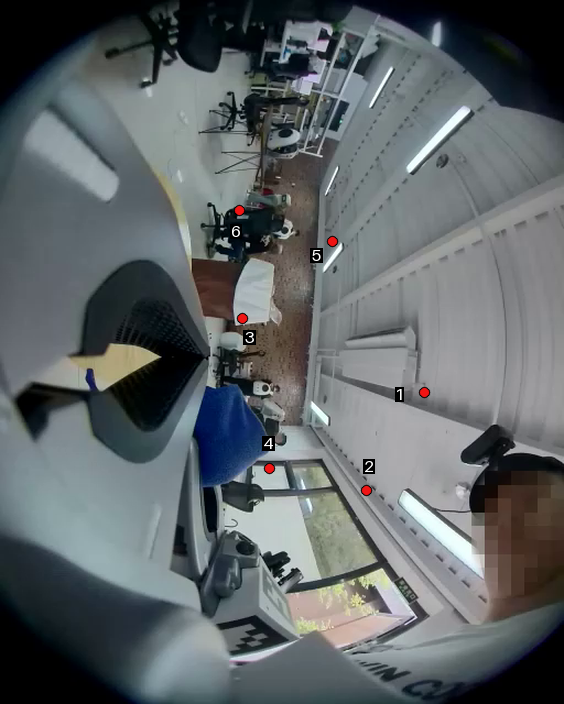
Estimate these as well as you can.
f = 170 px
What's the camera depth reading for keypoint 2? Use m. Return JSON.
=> {"value_m": 2.05}
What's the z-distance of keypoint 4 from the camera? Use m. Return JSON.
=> {"value_m": 3.17}
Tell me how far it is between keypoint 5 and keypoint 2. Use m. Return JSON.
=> {"value_m": 5.82}
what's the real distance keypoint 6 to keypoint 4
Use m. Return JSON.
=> {"value_m": 4.62}
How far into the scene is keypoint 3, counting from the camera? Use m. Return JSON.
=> {"value_m": 1.08}
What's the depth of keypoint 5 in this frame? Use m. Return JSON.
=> {"value_m": 4.18}
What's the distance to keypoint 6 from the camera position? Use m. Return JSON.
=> {"value_m": 1.82}
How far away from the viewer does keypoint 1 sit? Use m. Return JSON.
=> {"value_m": 1.57}
